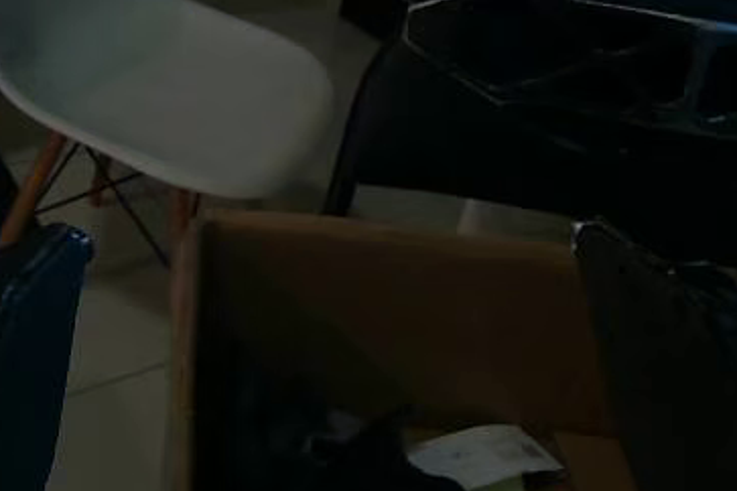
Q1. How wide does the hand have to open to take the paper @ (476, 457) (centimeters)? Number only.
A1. 4.4

